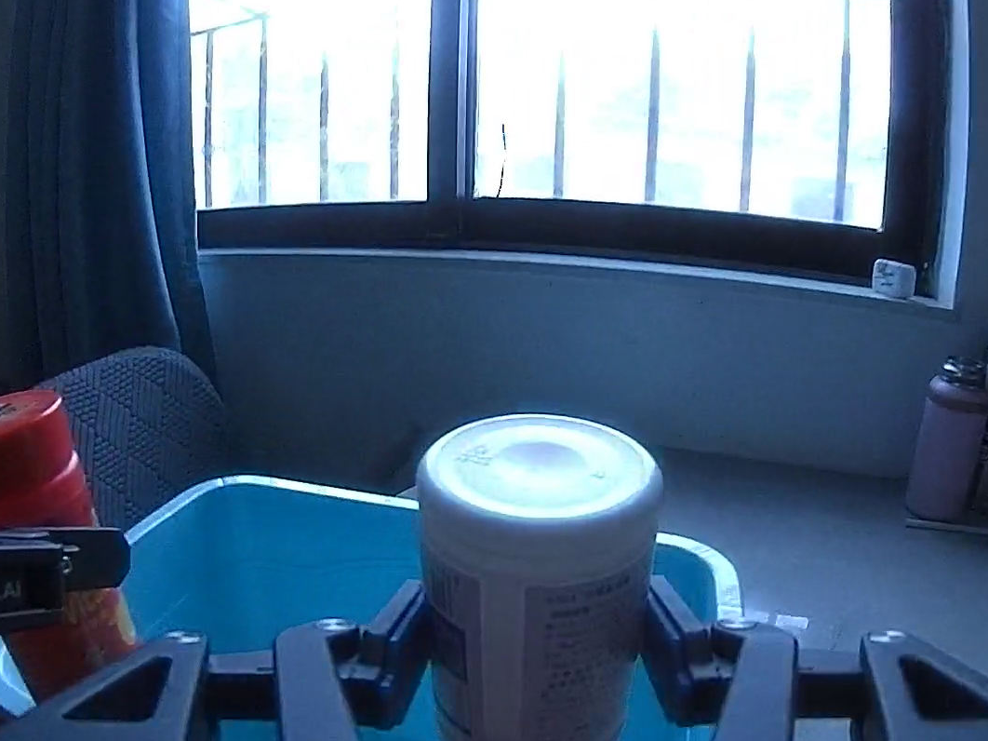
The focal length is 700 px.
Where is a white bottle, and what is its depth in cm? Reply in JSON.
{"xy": [537, 550], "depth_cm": 9.9}
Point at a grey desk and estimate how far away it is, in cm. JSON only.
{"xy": [844, 550], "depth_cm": 67.6}
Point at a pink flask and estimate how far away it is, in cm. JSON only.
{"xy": [941, 457], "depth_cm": 71.3}
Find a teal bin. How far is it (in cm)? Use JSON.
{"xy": [248, 541], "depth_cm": 39.3}
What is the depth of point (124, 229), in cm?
89.7
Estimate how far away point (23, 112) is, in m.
0.808
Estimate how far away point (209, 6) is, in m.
1.048
